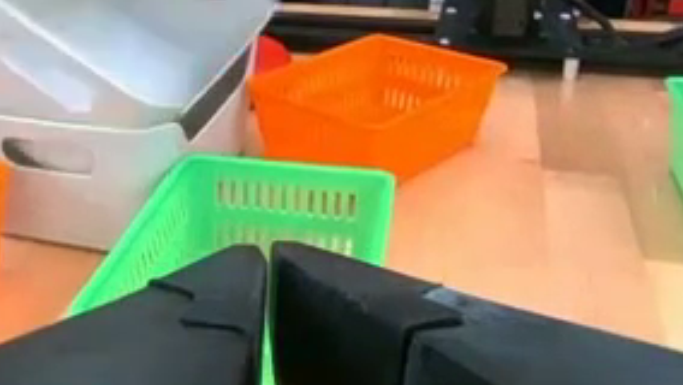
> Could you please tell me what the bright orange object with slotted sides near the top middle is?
A plastic basket
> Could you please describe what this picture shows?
A black gripper points toward a green plastic basket, with an orange basket behind it and white bins to the left, on a light wood-toned surface.
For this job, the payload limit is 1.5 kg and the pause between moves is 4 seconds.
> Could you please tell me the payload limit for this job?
1.5 kg
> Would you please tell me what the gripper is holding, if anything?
Nothing visible
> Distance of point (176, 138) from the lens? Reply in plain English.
It's about 0.415 m away.
